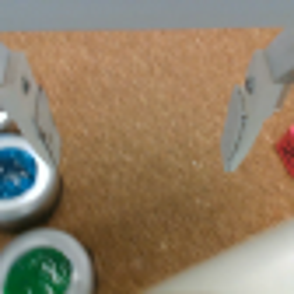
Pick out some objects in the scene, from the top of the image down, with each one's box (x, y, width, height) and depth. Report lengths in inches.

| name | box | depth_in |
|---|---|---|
| white plastic object | [144, 220, 150, 74] | 11.0 |
| white plastic object | [0, 228, 94, 66] | 9.6 |

